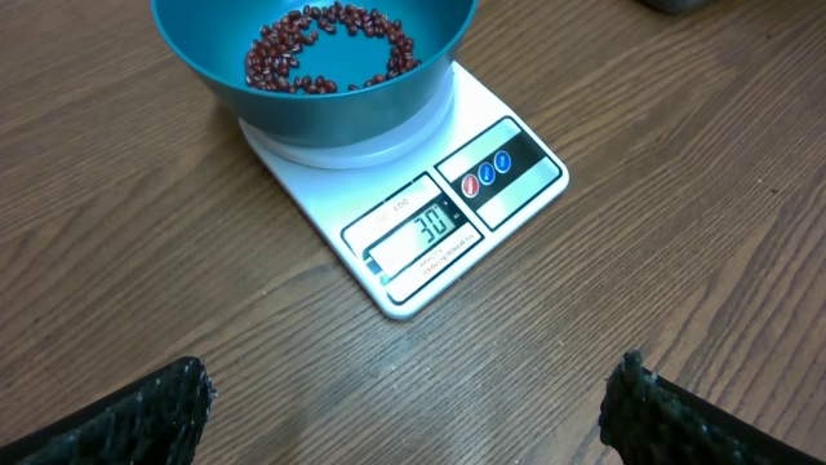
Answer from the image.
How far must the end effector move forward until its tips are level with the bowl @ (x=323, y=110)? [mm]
125 mm
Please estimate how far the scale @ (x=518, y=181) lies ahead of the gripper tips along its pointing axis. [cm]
18 cm
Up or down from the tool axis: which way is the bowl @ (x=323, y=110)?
Up
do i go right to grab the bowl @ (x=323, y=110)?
No
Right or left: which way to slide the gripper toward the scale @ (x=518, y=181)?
Right
